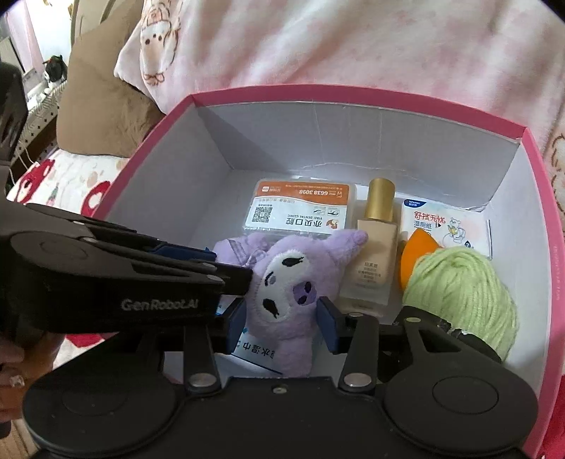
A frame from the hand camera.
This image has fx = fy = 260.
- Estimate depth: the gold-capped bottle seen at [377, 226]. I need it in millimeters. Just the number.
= 178
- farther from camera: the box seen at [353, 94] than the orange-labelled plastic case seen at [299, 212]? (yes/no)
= No
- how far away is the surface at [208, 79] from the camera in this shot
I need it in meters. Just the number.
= 0.238
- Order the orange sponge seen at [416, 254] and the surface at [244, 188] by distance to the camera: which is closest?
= orange sponge seen at [416, 254]
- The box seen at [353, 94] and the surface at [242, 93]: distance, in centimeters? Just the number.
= 9.1
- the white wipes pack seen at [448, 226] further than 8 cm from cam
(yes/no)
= Yes
